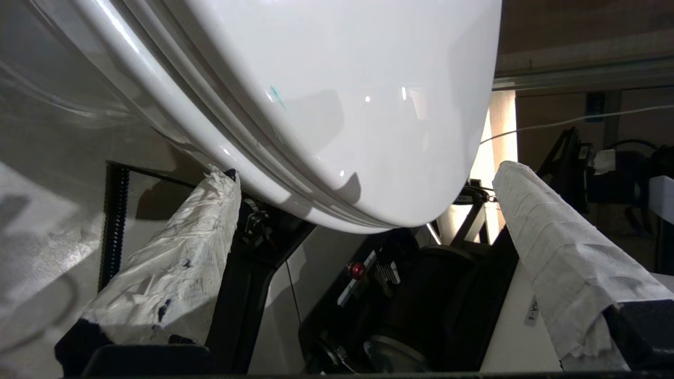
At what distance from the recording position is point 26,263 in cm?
42.4

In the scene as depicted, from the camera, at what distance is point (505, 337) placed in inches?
12.48

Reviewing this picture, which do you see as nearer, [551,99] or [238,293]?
[238,293]

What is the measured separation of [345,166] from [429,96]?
0.324ft

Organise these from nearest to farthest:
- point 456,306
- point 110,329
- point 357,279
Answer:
point 110,329 → point 456,306 → point 357,279

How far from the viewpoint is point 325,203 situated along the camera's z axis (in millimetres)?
183

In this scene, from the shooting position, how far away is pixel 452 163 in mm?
270

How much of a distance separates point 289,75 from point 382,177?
0.084 meters

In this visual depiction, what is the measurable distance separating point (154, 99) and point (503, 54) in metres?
1.309

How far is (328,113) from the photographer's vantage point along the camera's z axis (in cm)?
15.4

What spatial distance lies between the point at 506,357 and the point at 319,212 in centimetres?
23.8

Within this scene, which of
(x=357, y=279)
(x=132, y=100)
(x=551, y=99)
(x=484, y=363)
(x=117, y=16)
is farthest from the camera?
(x=551, y=99)

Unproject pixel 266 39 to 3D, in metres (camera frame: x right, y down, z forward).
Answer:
(-0.024, -0.056, 0.125)

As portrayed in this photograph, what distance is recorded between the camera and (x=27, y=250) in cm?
42.3

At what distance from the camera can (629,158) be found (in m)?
0.514

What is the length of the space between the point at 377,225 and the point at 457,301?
229 millimetres

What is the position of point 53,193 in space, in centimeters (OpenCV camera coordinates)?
(-35.9, 0.1, 43.8)

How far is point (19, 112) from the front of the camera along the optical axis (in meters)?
0.407

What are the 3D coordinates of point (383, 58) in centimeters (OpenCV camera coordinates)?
(2.6, -7.2, 18.2)

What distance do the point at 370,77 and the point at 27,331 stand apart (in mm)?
531

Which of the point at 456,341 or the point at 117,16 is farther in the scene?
the point at 456,341

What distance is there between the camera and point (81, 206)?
0.463m

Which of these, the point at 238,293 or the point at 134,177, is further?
the point at 134,177
